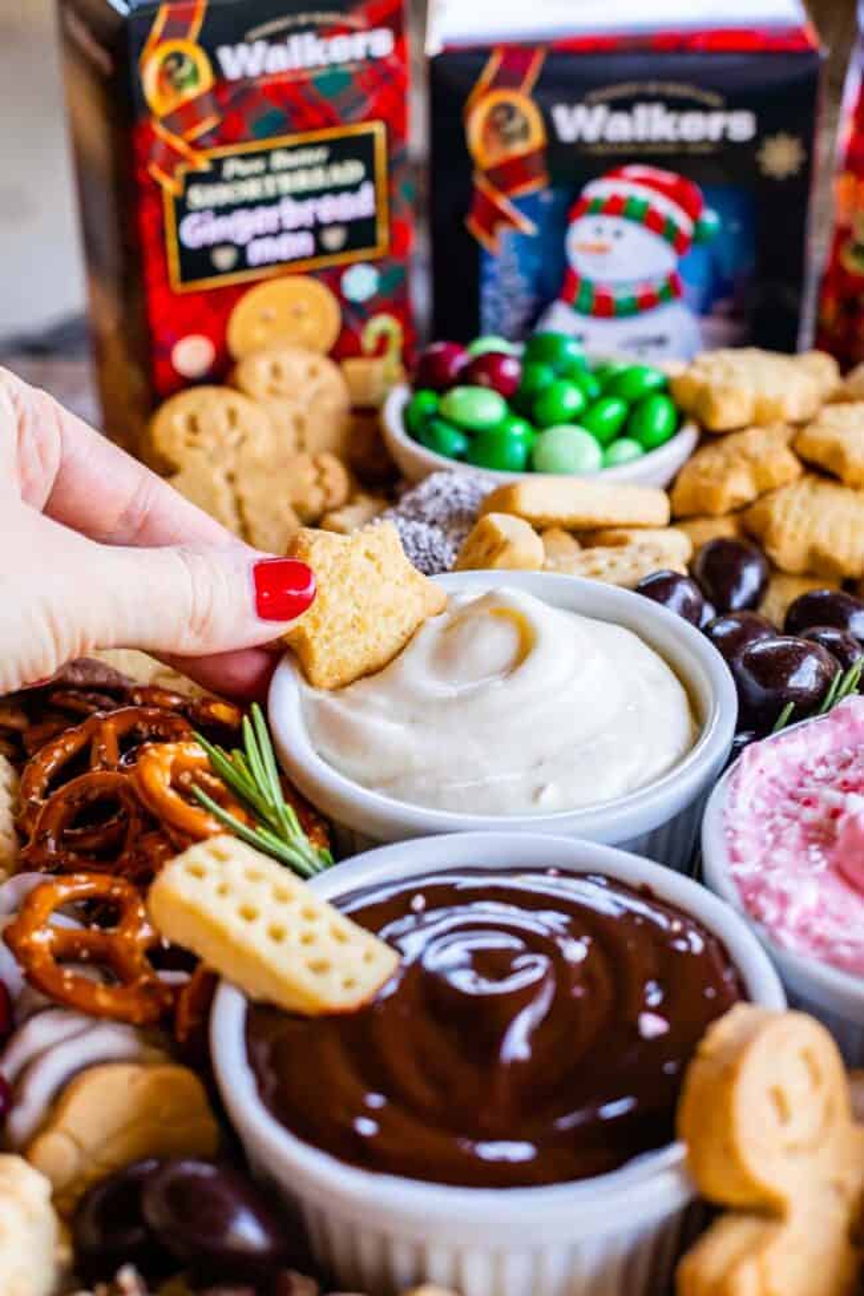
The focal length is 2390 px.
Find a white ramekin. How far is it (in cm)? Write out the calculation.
Position in the image: (605, 823)
Edges: (290, 775), (737, 711)
Apparent span = sqrt((737 - 290)^2 + (775 - 711)^2) = 452 px
Real span ≈ 8.5 cm
Distance = focal length * real span / apparent span = 2390 * 8.5 / 452 = 44.9 cm
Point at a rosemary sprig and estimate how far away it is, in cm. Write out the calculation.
Position in the image: (261, 799)
Edges: (200, 734), (305, 876)
Apparent span = sqrt((305 - 200)^2 + (876 - 734)^2) = 177 px
Real span ≈ 3.3 cm
Distance = focal length * real span / apparent span = 2390 * 3.3 / 177 = 44.6 cm
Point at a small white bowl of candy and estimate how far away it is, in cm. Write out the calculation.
Position in the image: (537, 415)
Edges: (386, 407), (697, 428)
Apparent span = sqrt((697 - 386)^2 + (428 - 407)^2) = 312 px
Real span ≈ 7.9 cm
Distance = focal length * real span / apparent span = 2390 * 7.9 / 312 = 60.5 cm
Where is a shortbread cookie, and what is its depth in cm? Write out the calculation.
Position in the image: (267, 929)
Edges: (161, 873), (376, 990)
Apparent span = sqrt((376 - 161)^2 + (990 - 873)^2) = 245 px
Real span ≈ 4.0 cm
Distance = focal length * real span / apparent span = 2390 * 4.0 / 245 = 39.0 cm
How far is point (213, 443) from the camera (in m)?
0.610
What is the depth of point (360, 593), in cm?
47.5
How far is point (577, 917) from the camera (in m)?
0.407
